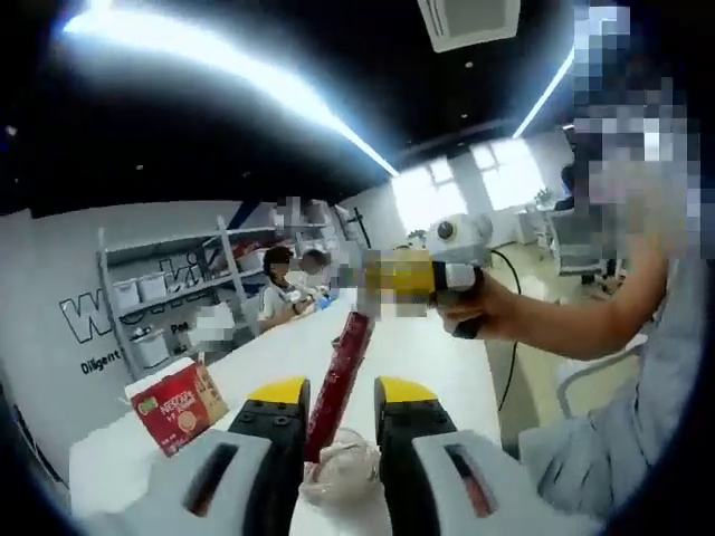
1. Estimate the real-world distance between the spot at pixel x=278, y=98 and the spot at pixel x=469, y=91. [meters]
I get 2.69 m.
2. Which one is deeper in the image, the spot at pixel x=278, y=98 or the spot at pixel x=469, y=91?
I think the spot at pixel x=469, y=91.
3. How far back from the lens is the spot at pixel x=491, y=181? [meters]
About 4.32 m from the camera.
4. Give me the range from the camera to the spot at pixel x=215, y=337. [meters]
That's 2.12 m.
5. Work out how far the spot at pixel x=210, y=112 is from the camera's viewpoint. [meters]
Estimated at 1.56 m.
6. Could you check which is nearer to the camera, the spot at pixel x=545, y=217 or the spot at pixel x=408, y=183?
I'd say the spot at pixel x=545, y=217.
